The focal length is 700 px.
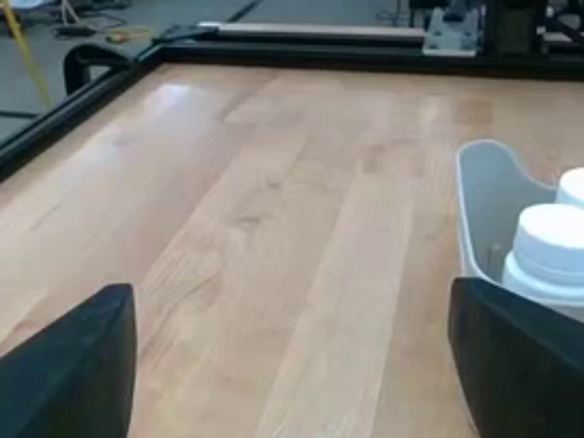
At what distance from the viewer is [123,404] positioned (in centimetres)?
9.4

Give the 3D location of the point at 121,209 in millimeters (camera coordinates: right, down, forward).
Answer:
(-118, -7, 471)

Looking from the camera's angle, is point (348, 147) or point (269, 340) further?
point (348, 147)

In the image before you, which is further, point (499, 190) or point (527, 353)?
point (499, 190)

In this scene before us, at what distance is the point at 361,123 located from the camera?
0.594m

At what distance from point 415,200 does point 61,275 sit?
0.235 meters

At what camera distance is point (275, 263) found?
0.413 meters

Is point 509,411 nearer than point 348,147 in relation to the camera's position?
Yes

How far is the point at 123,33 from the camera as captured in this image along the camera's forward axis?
3.684m

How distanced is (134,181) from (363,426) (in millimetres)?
277

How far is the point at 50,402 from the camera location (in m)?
0.067

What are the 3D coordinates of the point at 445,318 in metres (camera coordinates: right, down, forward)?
(0.077, 0.050, 0.366)

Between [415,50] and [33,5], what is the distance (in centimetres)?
385.3

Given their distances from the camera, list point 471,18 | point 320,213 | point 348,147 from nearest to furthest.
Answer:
point 320,213 < point 348,147 < point 471,18

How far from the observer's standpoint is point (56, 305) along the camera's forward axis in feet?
1.234

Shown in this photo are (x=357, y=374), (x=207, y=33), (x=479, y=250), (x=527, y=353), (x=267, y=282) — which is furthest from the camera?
(x=207, y=33)

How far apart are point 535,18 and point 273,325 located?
1.523 ft

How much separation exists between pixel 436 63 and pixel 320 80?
0.376 ft

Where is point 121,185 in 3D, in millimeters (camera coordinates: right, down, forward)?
(-127, -25, 504)

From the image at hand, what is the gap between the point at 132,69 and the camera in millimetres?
702

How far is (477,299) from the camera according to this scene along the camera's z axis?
100mm

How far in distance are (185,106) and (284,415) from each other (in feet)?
1.297

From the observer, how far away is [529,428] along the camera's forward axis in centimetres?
8.8
